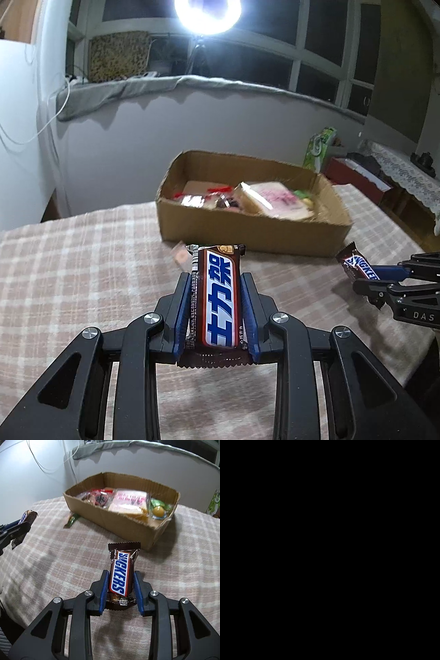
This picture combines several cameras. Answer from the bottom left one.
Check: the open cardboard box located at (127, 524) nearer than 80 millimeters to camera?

No.

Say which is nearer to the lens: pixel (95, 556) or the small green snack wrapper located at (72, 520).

Pretty sure it's pixel (95, 556).

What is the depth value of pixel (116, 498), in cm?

The depth is 20.2 centimeters.

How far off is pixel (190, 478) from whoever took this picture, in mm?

About 395 millimeters.

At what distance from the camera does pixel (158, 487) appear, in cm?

Pixel (158, 487) sits about 21.3 centimeters away.

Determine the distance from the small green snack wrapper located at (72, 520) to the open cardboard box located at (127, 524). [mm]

Close to 158 millimeters.

